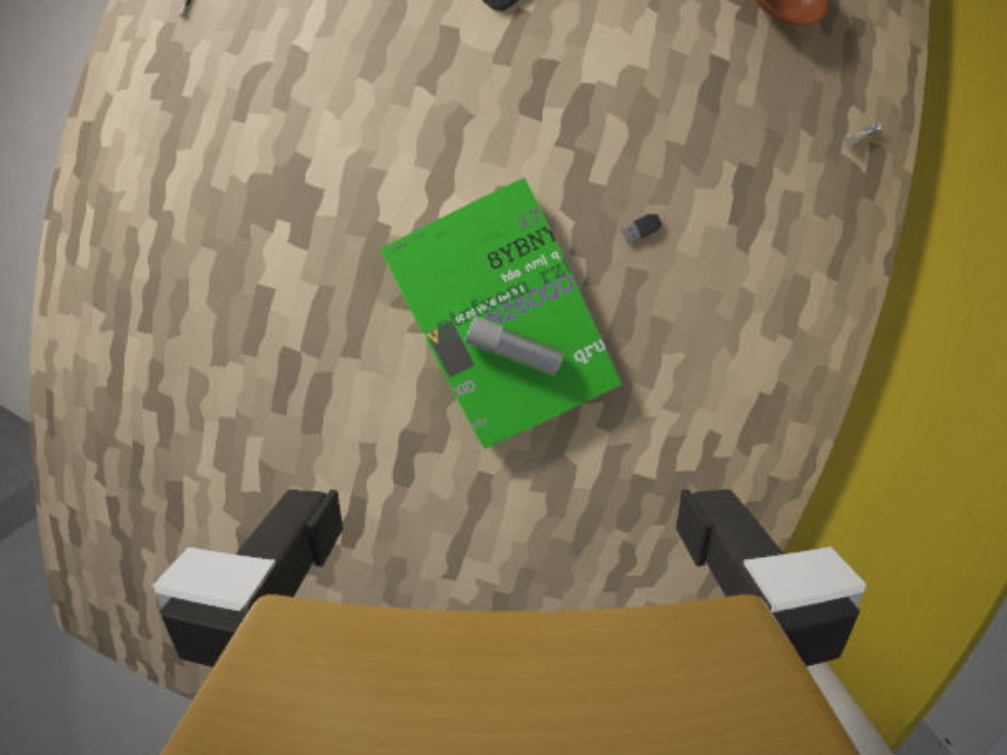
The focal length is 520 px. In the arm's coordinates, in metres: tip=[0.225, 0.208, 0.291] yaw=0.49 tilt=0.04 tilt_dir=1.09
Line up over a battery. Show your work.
Battery: pixel (515, 345)
Going straight down, the gripper lands at: (498, 349)
Offset right in the picture ≈ 0.013 m
Offset up in the picture ≈ 0.002 m
Picture right, in the arm's axes = (cos(yaw), sin(yaw)) = (cos(0.49), sin(0.49)) = (0.882, 0.471)
Picture up, in the arm's axes = (-sin(yaw), cos(yaw)) = (-0.471, 0.882)
Move = offset right * picture right + offset up * picture up = 0.013 * (0.882, 0.471) + 0.002 * (-0.471, 0.882) = (0.011, 0.008) m
Goal = tip + move = (0.225, 0.208) + (0.011, 0.008) = (0.236, 0.216) m
Distance to move = sqrt(0.011^2 + 0.008^2) = 0.014 m
Already lined up (within 0.02 m)? 0.014 < 0.02, so yes
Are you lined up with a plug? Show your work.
Plug: pixel (642, 228)
Going straight down, the gripper lands at: (498, 349)
Offset right in the picture ≈ 0.115 m
Offset up in the picture ≈ 0.090 m
Picture right, in the arm's axes = (cos(yaw), sin(yaw)) = (cos(0.49), sin(0.49)) = (0.882, 0.471)
Picture up, in the arm's axes = (-sin(yaw), cos(yaw)) = (-0.471, 0.882)
Move = offset right * picture right + offset up * picture up = 0.115 * (0.882, 0.471) + 0.090 * (-0.471, 0.882) = (0.059, 0.134) m
Goal = tip + move = (0.225, 0.208) + (0.059, 0.134) = (0.284, 0.342) m
Distance to move = sqrt(0.059^2 + 0.134^2) = 0.146 m
Lined up (within 0.02 m)? 0.146 >= 0.02, so no
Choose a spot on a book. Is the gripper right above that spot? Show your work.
Book: pixel (510, 291)
Going straight down, the gripper lands at: (498, 349)
Offset right in the picture ≈ 0.009 m
Offset up in the picture ≈ 0.040 m
Picture right, in the arm's axes = (cos(yaw), sin(yaw)) = (cos(0.49), sin(0.49)) = (0.882, 0.471)
Picture up, in the arm's axes = (-sin(yaw), cos(yaw)) = (-0.471, 0.882)
Move = offset right * picture right + offset up * picture up = 0.009 * (0.882, 0.471) + 0.040 * (-0.471, 0.882) = (-0.011, 0.040) m
Goal = tip + move = (0.225, 0.208) + (-0.011, 0.040) = (0.214, 0.248) m
Distance to move = sqrt((-0.011)^2 + 0.040^2) = 0.041 m
Lined up (within 0.02 m)? 0.041 >= 0.02, so no
